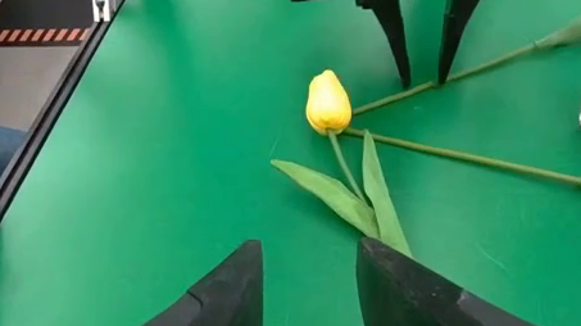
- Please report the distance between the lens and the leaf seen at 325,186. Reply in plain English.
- The leaf seen at 325,186 appears at a camera distance of 0.264 m.
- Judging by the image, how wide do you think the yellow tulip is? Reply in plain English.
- The yellow tulip is approximately 0.032 m in width.
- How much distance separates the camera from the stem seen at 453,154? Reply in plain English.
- The stem seen at 453,154 has a depth from the camera of 0.287 m.
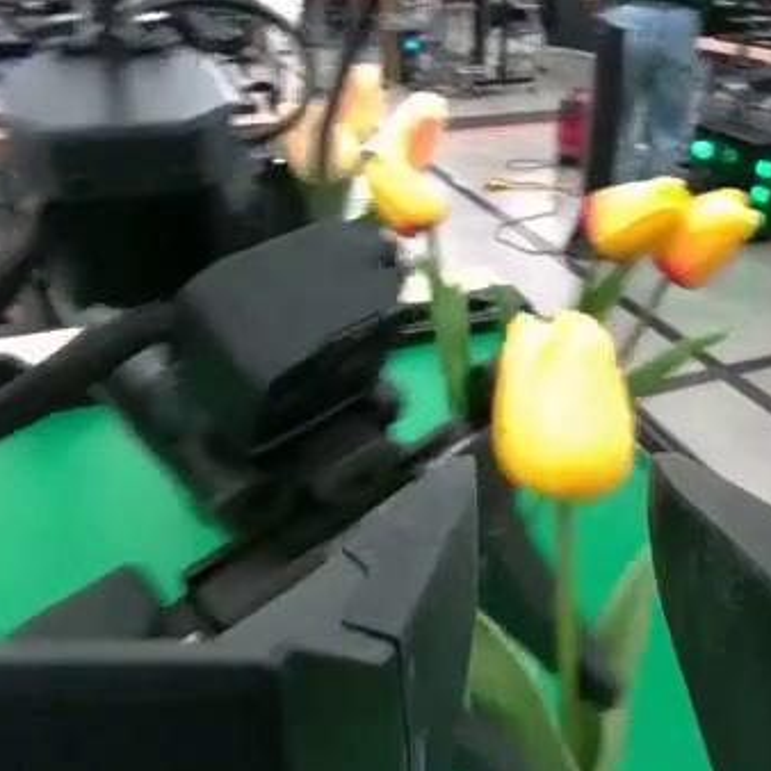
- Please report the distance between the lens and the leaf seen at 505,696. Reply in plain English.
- The leaf seen at 505,696 appears at a camera distance of 0.178 m.
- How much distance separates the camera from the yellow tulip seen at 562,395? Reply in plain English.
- The yellow tulip seen at 562,395 has a depth from the camera of 0.183 m.
